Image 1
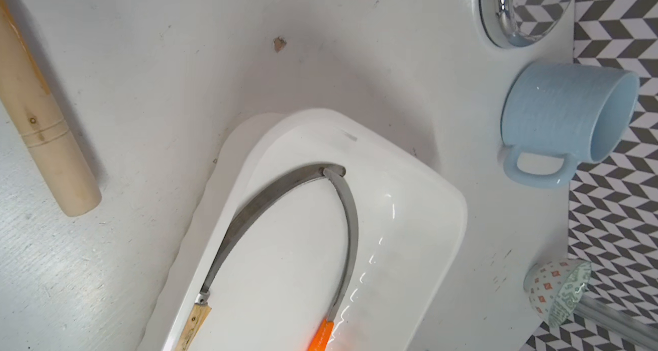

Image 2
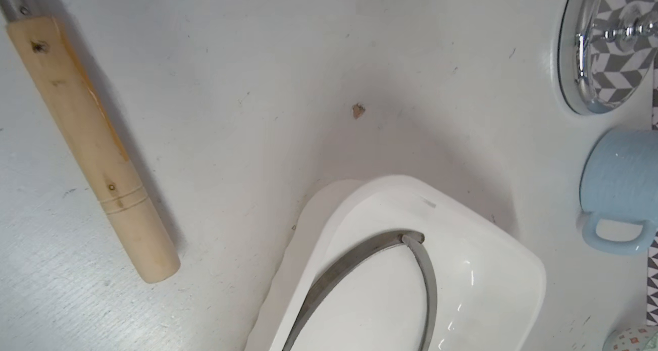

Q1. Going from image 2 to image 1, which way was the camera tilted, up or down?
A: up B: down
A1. B: down

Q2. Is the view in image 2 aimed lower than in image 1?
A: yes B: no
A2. B: no

